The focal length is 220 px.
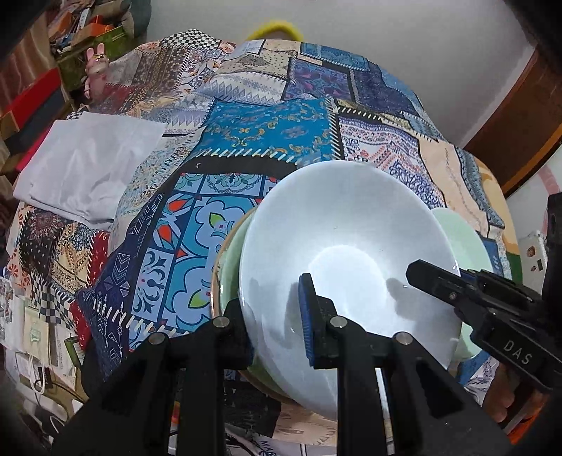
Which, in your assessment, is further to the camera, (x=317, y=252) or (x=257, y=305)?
(x=317, y=252)

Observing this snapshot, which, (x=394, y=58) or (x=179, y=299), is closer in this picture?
(x=179, y=299)

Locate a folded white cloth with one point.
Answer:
[88,165]

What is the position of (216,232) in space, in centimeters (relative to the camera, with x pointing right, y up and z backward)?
(-5.6, -0.5, -18.1)

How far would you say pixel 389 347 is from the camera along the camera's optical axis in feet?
0.21

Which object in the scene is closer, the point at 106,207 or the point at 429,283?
the point at 429,283

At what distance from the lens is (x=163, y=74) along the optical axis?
517 millimetres

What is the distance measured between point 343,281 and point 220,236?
0.11 meters

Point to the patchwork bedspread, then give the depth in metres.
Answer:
[281, 116], 0.275 metres

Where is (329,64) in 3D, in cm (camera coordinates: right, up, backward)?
(16.0, 53.6, -55.2)

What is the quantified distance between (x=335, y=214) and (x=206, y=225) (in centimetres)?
11.2

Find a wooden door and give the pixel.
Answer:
(520,123)

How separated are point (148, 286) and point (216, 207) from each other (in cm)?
9.5

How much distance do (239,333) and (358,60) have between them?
0.86 meters

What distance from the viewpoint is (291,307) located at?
0.374 ft

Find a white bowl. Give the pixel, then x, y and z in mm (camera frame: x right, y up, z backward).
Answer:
[351, 246], at (51, -14, -150)

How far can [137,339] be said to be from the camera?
4.93 inches

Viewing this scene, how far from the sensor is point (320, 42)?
1.02 m

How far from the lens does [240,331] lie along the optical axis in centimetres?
7.6

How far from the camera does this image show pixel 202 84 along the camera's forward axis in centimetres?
37.2

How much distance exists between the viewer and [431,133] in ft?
1.50
